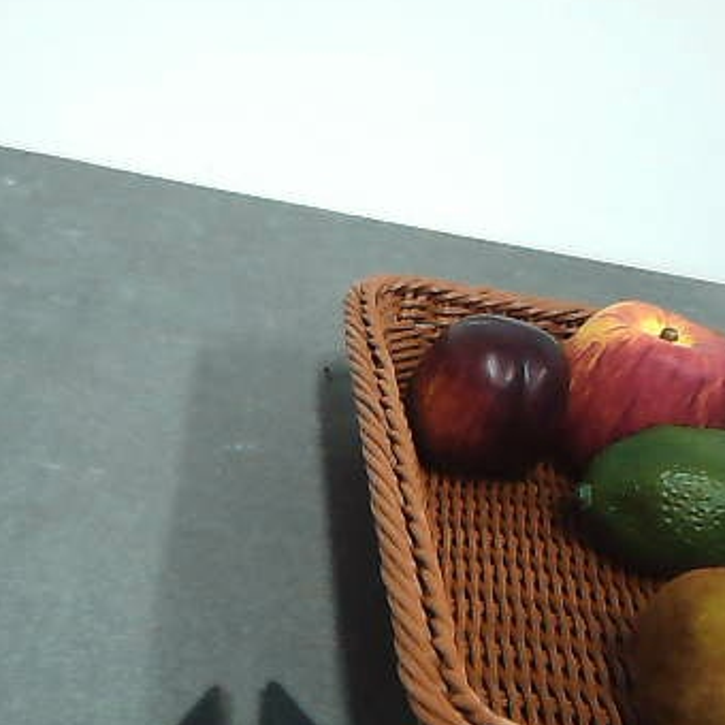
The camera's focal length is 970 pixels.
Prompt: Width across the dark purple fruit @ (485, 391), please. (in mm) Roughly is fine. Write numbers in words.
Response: sixty-one millimetres

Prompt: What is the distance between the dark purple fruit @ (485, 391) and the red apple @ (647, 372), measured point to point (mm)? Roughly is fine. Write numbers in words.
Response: sixty-three millimetres

